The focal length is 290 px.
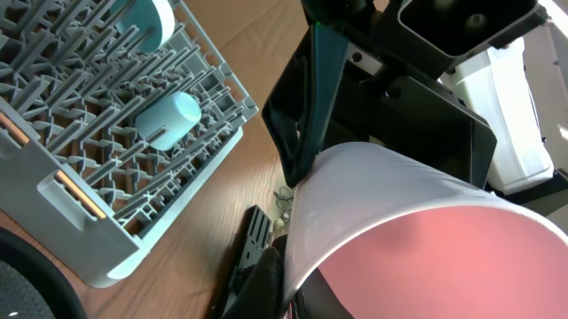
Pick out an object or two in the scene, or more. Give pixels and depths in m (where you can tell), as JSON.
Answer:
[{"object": "light-blue cup", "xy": [169, 120], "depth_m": 0.443}, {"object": "grey dishwasher rack", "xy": [89, 133]}]

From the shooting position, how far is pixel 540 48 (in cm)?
350.4

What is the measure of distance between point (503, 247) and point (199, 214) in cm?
49.7

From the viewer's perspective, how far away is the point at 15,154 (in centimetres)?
26.4

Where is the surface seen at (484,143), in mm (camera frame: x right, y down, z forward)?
(111, -10, 160)

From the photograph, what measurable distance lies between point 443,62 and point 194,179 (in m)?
0.447

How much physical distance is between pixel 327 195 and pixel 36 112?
415 mm

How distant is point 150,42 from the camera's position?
51.9cm

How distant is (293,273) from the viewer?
7.2cm

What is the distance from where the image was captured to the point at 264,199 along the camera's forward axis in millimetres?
748

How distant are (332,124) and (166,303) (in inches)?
14.25

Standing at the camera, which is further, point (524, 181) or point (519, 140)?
point (524, 181)

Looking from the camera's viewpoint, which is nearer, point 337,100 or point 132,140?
point 337,100

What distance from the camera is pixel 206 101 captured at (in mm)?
677

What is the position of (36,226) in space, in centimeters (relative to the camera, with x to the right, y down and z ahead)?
(-25.8, 6.9, 29.5)

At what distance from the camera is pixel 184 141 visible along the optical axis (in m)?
0.555

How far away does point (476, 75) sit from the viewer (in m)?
0.239

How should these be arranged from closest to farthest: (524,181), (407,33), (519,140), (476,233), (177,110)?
1. (476,233)
2. (407,33)
3. (519,140)
4. (524,181)
5. (177,110)
